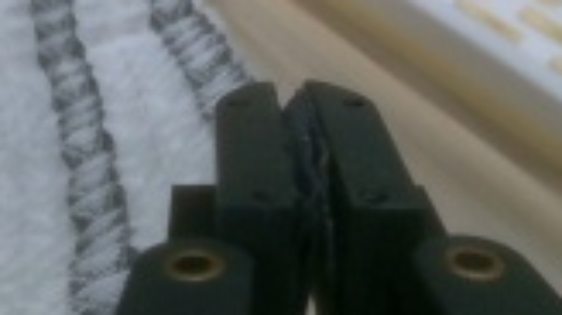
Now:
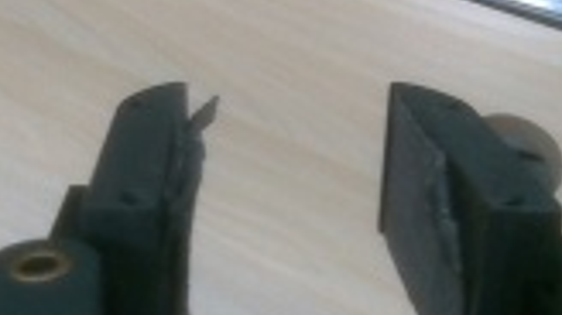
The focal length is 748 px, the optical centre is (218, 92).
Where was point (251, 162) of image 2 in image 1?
out of view
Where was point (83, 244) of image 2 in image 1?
on the gripper
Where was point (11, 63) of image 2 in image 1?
out of view
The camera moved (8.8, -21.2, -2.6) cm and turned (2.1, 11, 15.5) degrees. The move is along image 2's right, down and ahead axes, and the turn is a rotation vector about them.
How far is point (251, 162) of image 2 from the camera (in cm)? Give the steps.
In image 1: out of view, so can't triangulate
Estimated depth ≈ 35.6 cm
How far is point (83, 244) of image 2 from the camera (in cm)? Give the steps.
In image 1: it moves with the camera, so can't triangulate
Estimated depth ≈ 7.0 cm
